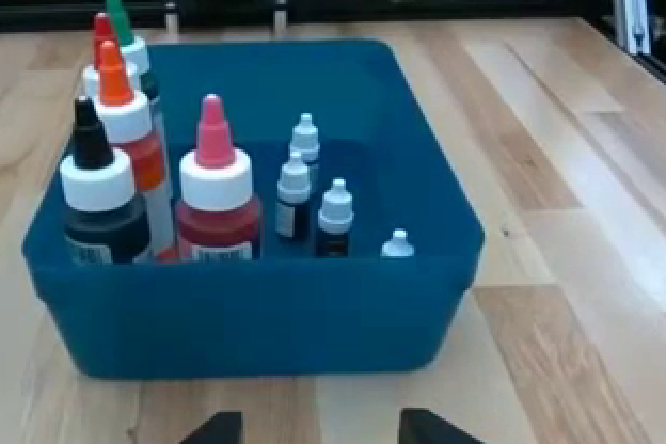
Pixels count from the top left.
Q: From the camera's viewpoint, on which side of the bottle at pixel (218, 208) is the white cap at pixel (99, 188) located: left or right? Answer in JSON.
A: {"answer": "left"}
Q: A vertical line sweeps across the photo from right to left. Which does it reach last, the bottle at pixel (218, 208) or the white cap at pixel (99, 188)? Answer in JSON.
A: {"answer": "the white cap"}
